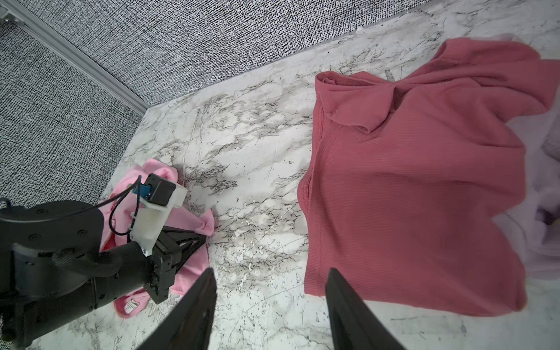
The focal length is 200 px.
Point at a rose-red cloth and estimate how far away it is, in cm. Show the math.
Pixel: (409, 181)
Opposite edges: (428, 61), (428, 308)
Apparent span = 308 − 61 = 247 px
Actual span ≈ 24.7 cm
Depth = focal length × actual span / apparent span = 200 × 24.7 / 247 = 20.0 cm
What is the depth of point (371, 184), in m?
0.208
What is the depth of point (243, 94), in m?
0.498
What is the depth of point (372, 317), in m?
0.064
